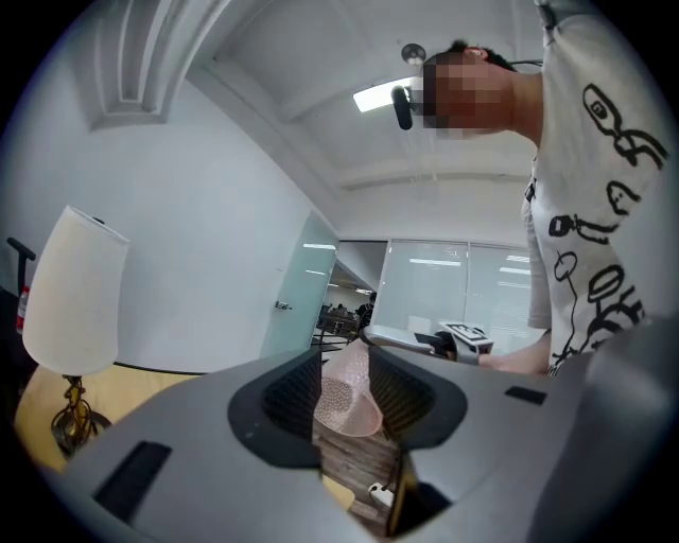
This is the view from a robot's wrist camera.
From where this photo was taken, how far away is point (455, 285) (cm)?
Point (455, 285) sits about 177.1 centimetres away.

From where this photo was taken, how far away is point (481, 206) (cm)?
Point (481, 206) sits about 187.1 centimetres away.

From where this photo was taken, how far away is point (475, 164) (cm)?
Point (475, 164) sits about 172.0 centimetres away.

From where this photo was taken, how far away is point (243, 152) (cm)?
Point (243, 152) sits about 130.1 centimetres away.

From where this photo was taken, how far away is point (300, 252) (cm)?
Point (300, 252) sits about 215.9 centimetres away.

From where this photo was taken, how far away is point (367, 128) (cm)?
Point (367, 128) sits about 186.7 centimetres away.

